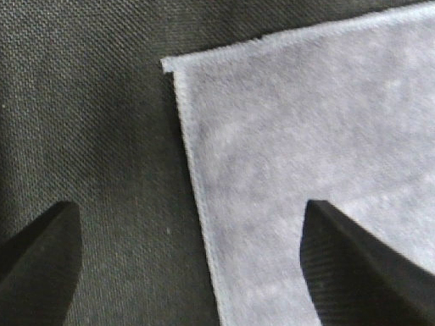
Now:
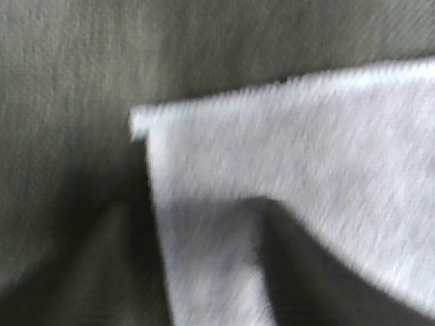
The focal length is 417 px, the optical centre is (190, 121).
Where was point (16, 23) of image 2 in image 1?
[85, 4]
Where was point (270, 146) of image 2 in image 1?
[252, 80]
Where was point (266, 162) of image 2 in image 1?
[250, 91]
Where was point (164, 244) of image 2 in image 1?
[184, 148]
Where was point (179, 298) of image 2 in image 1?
[195, 183]
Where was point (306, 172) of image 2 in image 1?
[277, 97]
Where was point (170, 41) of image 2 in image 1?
[184, 13]
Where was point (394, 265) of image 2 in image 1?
[338, 158]
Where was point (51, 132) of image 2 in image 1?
[109, 75]
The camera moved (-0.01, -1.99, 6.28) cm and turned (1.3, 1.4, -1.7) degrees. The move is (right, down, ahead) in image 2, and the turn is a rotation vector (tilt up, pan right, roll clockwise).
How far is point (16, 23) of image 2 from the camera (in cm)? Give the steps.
Match in image 1: (85, 4)
Lens distortion: small
Corrected for the turn = (85, 4) rotated by (-1.3, -1.4, 1.7) degrees = (78, 10)
Disparity in x = 78 - 16 = 62 px
Pixels from centre = 78 - 190 = -112 px
Depth = (focal length · move right - pixels from centre · move ahead) / disparity = (417 · (-0.01) - (-112) · 6.28) / 62 = (-4.17 - (-703.36)) / 62 = 699.19 / 62 = 11.3 cm
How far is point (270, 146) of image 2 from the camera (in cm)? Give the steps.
Match in image 1: (252, 80)
Lens distortion: small
Corrected for the turn = (252, 80) rotated by (-1.3, -1.4, 1.7) degrees = (243, 91)
Disparity in y = 91 - 146 = -55 px
Pixels from centre = 91 - 121 = -30 px
Depth = (focal length · move down - pixels from centre · move ahead) / disparity = (417 · (-1.99) - (-30) · 6.28) / (-55) = (-829.83 - (-188.4)) / (-55) = -641.43 / (-55) = 11.7 cm
